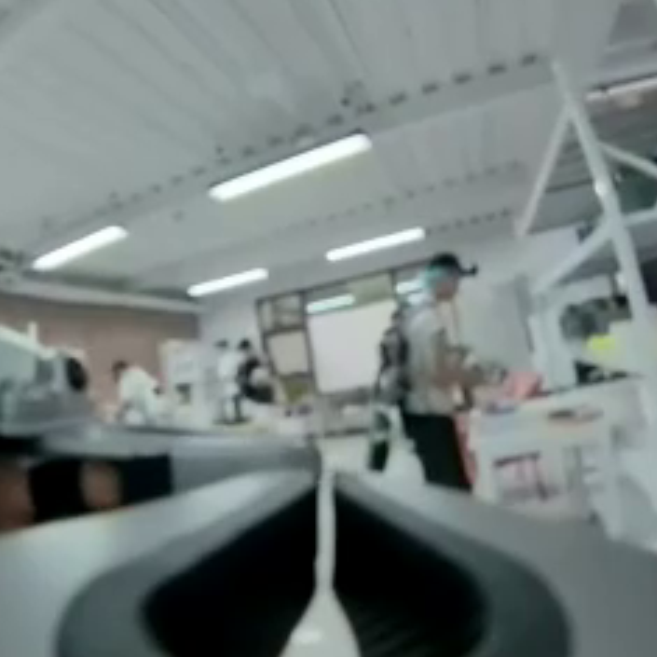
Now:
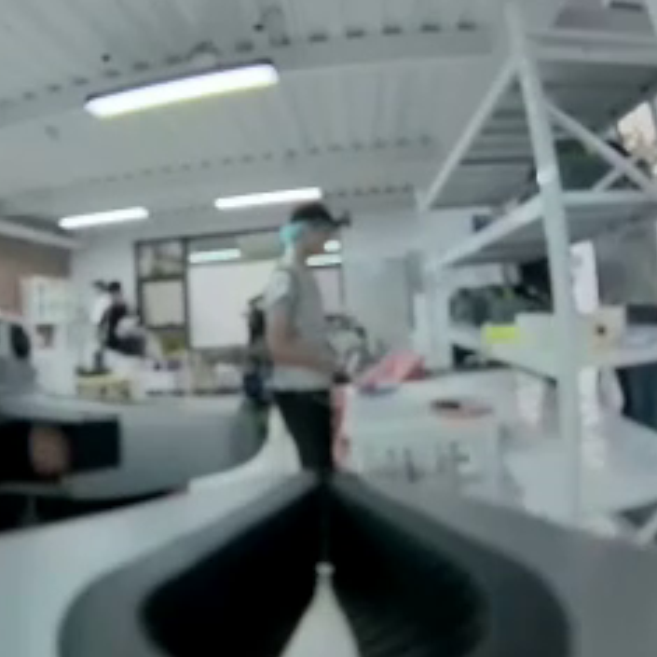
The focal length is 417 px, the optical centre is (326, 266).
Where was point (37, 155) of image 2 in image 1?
[169, 237]
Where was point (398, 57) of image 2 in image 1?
[472, 102]
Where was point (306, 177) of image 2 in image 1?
[406, 219]
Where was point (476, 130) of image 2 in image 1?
[552, 163]
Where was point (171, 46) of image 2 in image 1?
[274, 131]
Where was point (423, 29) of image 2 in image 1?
[490, 71]
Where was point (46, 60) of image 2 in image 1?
[167, 158]
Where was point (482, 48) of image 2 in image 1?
[547, 79]
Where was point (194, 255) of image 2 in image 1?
[311, 306]
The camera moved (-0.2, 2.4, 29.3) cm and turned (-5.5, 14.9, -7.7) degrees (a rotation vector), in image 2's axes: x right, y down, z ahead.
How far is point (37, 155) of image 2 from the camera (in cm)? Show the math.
Same point in image 1: (169, 237)
Lens distortion: too large to triangulate
Depth by eye ≈ 350.9 cm
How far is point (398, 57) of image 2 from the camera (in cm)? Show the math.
Same point in image 1: (472, 102)
Lens distortion: too large to triangulate
Depth by eye ≈ 240.8 cm
